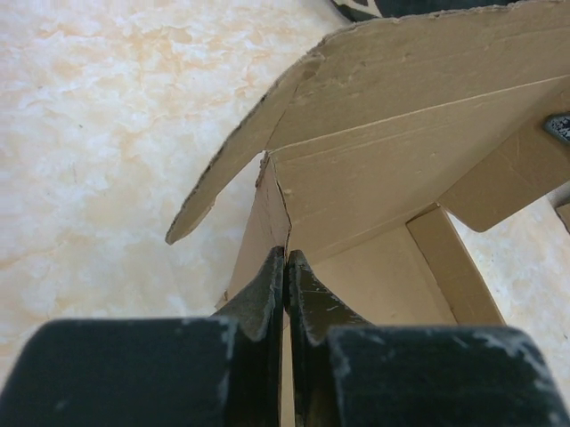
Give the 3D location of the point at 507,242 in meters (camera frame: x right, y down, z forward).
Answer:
(0.307, 0.040, 0.486)

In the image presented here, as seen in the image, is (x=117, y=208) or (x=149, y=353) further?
(x=117, y=208)

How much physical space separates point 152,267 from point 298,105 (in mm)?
261

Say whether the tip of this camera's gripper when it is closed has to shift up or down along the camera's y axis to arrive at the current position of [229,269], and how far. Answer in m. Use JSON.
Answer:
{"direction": "down", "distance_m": 0.038}

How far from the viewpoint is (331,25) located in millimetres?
523

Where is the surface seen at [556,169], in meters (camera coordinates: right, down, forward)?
(0.212, -0.035, 0.273)

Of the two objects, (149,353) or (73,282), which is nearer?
(149,353)

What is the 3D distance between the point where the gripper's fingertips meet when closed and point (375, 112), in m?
0.08

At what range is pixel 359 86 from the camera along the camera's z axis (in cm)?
13.6

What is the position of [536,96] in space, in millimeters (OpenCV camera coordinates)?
(171, -81, 238)

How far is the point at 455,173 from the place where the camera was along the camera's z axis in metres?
0.32

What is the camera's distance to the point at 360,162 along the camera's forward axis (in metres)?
0.20

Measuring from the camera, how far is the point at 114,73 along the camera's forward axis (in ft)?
1.27

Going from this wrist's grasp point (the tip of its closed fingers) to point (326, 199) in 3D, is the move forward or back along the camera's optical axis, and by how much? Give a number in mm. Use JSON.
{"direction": "forward", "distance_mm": 77}

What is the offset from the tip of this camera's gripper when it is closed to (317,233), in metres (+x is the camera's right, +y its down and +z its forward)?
(0.022, -0.003, 0.132)

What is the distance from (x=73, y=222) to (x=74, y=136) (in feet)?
0.30

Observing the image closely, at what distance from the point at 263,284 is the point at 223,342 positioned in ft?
0.23

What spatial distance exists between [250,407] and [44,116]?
402mm

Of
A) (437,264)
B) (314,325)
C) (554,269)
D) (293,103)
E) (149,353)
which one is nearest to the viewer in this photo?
(149,353)

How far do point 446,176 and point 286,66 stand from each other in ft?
0.88

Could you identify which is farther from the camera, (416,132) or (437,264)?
(437,264)

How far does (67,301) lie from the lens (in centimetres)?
30.0

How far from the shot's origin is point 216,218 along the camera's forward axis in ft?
1.20

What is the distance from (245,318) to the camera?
0.260 ft

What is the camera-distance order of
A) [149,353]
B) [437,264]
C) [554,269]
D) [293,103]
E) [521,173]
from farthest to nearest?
[554,269] → [437,264] → [521,173] → [293,103] → [149,353]

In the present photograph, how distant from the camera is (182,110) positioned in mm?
396

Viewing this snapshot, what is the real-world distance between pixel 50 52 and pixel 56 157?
127 mm
